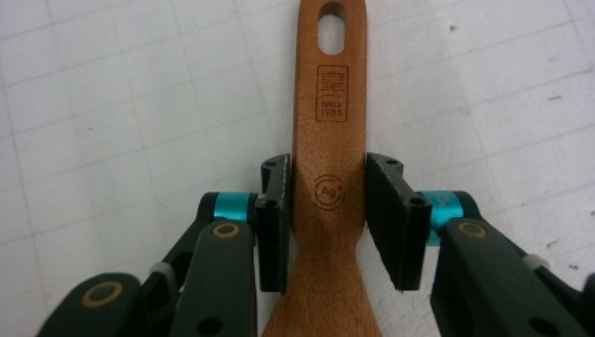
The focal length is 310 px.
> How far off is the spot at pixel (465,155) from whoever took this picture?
The range from the camera to the spot at pixel (465,155) is 4.2 in.
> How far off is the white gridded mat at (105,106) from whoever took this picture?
The range from the camera to the white gridded mat at (105,106) is 4.5 in.
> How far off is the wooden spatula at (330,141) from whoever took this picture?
The range from the camera to the wooden spatula at (330,141) is 3.6 in.
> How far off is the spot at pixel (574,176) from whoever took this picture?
The range from the camera to the spot at pixel (574,176) is 4.1 in.
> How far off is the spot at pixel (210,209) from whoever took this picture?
The range from the camera to the spot at pixel (210,209) is 3.0 in.
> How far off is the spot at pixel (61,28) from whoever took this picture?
The range from the camera to the spot at pixel (61,28) is 4.6 in.
